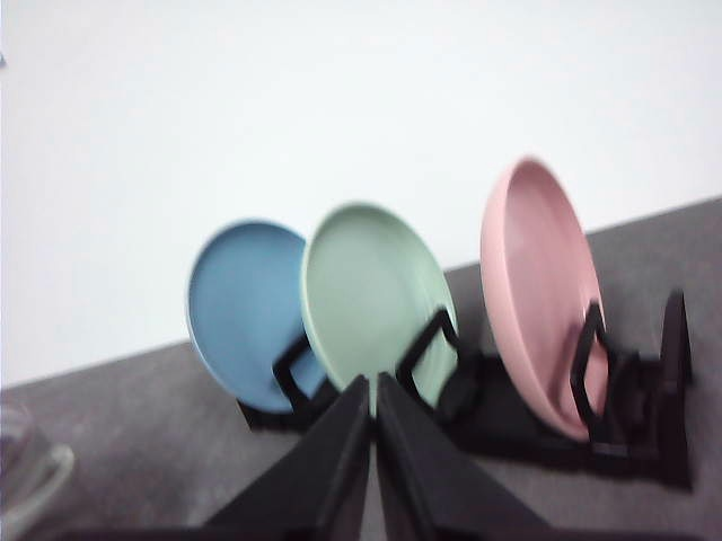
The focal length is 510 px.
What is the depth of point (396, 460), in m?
0.087
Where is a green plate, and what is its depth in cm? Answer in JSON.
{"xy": [375, 286], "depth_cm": 48.3}
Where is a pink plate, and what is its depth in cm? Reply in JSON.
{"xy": [537, 265], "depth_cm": 41.1}
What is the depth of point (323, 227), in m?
0.432
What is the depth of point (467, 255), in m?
0.764
